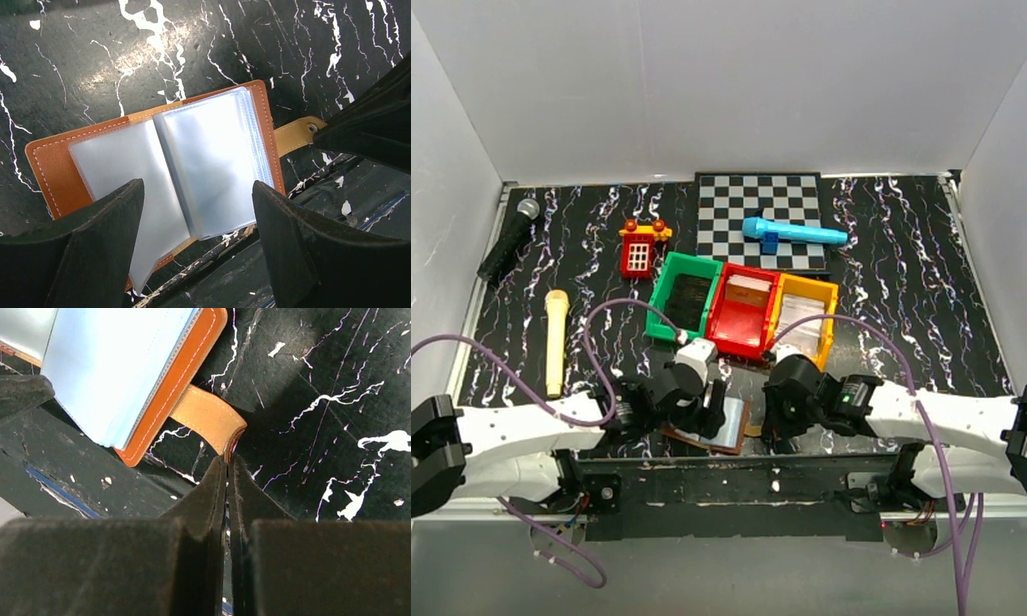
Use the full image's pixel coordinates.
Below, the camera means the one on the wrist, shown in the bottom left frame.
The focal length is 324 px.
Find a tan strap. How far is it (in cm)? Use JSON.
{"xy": [208, 414], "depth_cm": 15.7}
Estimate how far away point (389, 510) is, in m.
0.145
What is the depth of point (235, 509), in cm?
8.6
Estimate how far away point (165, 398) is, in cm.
15.3
